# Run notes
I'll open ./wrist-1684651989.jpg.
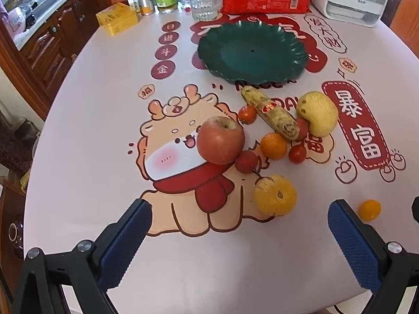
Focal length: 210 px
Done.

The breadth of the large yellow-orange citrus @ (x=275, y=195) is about 5.3 cm.
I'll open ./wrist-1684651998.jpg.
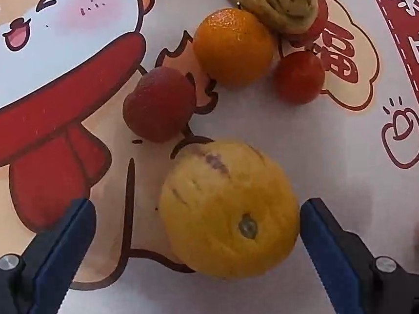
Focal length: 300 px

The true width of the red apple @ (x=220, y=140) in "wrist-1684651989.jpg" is 6.5 cm.
